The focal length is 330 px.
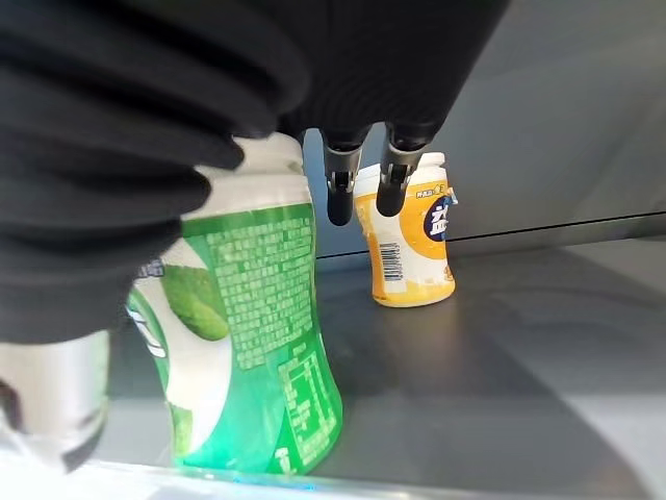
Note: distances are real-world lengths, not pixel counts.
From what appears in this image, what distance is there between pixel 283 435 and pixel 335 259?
30.2 centimetres

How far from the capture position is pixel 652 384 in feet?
0.39

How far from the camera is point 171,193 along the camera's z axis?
0.07 meters

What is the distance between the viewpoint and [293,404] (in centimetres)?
10.5

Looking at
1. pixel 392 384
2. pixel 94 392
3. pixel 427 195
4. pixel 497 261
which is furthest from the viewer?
pixel 497 261

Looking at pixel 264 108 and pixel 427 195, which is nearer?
pixel 264 108

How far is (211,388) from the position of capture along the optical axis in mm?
98

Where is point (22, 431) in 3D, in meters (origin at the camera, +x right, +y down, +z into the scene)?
(-0.071, 0.040, 0.078)

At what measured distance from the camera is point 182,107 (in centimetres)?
5.4

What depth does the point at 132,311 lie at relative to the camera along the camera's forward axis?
102 millimetres

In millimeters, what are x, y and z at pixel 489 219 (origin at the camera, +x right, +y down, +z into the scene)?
(187, -50, 347)

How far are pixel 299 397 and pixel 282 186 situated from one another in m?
0.07

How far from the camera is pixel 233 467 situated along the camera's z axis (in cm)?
10.0

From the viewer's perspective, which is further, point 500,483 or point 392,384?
point 392,384

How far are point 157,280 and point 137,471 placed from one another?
63 millimetres

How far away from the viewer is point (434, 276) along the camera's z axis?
0.24 metres

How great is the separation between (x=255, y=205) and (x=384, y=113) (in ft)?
0.14

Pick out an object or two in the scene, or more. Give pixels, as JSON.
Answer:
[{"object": "orange bottle", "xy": [408, 243]}]
